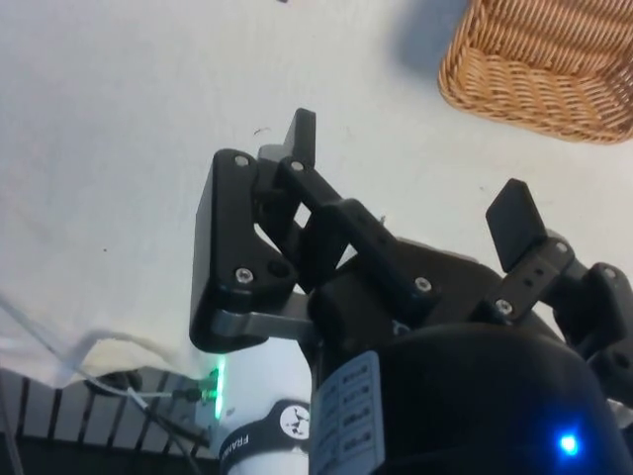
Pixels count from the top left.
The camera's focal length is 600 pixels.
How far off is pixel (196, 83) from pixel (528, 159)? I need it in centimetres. 31.4
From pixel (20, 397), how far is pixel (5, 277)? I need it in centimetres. 22.0
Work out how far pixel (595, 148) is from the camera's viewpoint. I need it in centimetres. 57.0
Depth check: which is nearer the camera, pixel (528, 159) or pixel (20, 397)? pixel (528, 159)
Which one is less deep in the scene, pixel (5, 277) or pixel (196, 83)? pixel (196, 83)
